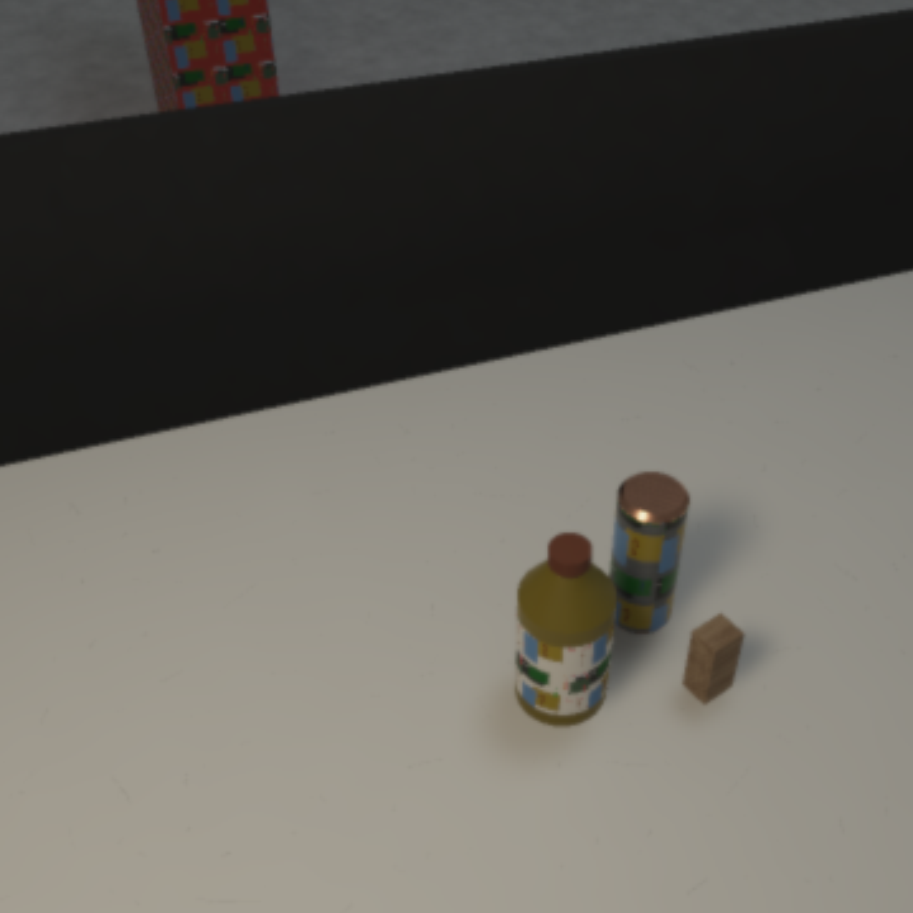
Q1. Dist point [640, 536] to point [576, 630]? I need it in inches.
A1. 4

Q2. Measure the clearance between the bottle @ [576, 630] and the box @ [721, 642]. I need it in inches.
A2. 2

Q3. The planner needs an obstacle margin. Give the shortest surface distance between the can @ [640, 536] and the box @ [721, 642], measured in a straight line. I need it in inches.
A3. 2

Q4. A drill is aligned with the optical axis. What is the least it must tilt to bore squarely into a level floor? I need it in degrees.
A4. 47

